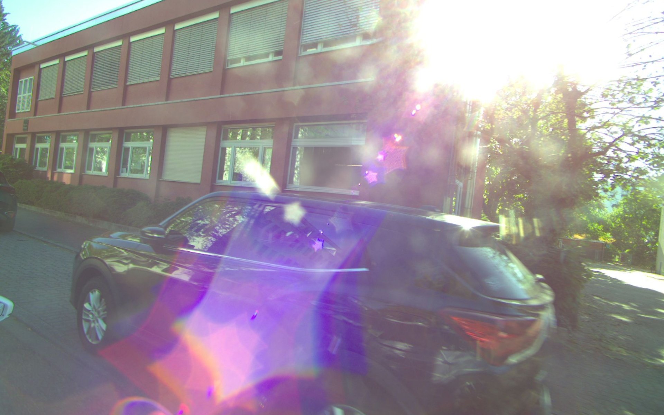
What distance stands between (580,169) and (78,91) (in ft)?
66.8

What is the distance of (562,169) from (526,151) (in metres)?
1.20

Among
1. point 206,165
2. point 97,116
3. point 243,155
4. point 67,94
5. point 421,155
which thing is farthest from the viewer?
point 67,94

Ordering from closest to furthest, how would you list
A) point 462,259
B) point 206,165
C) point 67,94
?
point 462,259, point 206,165, point 67,94

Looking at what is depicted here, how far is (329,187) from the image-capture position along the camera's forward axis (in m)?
9.18

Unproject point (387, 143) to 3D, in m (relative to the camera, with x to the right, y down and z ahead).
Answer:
(1.26, -1.65, 7.94)

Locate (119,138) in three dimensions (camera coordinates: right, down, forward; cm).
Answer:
(-894, -317, 1428)

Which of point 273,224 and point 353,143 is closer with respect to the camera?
point 273,224

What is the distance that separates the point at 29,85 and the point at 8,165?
622 cm

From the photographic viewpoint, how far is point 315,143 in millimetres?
9389

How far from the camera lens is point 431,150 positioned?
31.3 ft

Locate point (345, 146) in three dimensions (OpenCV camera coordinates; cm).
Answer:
(31, -178, 892)

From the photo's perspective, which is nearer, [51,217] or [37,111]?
[51,217]

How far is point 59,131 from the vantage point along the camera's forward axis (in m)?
16.7

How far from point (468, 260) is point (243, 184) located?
9730mm

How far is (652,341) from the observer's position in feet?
19.5

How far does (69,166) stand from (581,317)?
73.4 feet

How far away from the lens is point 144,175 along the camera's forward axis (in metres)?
13.5

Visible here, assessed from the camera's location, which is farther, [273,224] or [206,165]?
[206,165]

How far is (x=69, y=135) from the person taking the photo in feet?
55.4

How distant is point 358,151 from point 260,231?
11.0 meters

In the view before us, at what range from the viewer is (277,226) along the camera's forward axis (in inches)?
103

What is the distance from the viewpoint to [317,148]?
371 inches
